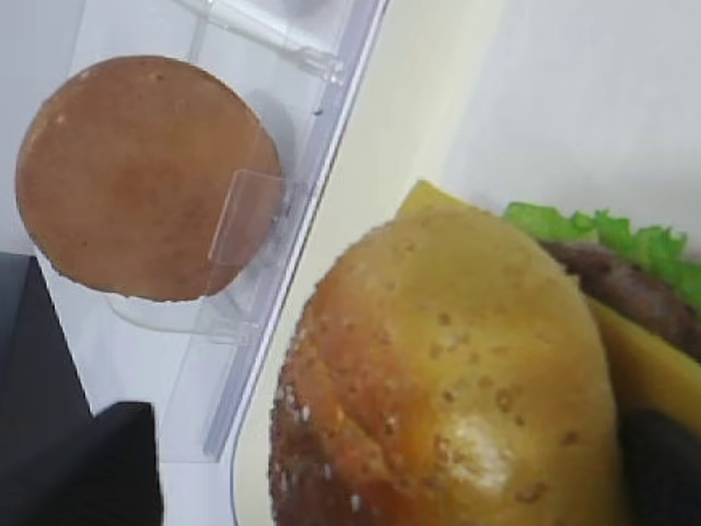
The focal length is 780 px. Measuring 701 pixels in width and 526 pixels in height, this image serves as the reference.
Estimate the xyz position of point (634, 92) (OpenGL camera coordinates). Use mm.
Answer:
(68, 41, -187)

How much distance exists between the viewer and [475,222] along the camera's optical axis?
12.0 centimetres

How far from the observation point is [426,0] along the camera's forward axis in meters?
0.240

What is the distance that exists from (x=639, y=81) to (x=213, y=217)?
0.180m

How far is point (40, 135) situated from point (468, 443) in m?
0.230

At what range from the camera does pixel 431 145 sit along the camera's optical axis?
9.81 inches

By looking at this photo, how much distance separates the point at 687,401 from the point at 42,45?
67.7 cm

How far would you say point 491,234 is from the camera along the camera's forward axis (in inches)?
4.62

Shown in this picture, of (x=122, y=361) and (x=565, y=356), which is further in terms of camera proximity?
(x=122, y=361)

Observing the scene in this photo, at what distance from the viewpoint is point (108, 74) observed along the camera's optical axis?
28.7cm

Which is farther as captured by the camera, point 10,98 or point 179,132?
point 10,98

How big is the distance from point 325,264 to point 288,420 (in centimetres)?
14.1

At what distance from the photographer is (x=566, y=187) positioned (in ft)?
0.657

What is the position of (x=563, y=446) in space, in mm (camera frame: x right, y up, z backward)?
(27, -23, -98)

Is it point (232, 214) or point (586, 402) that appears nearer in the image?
point (586, 402)

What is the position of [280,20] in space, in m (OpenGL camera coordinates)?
(-0.031, 0.108, -0.356)

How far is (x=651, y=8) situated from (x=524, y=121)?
4.4 centimetres

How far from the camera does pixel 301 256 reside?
265mm

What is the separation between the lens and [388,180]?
25.8cm

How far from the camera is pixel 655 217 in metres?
0.177

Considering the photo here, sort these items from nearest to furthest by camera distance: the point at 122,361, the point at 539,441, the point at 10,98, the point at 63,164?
the point at 539,441 → the point at 63,164 → the point at 122,361 → the point at 10,98

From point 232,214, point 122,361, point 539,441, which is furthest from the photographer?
point 122,361

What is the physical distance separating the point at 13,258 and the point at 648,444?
76.8cm
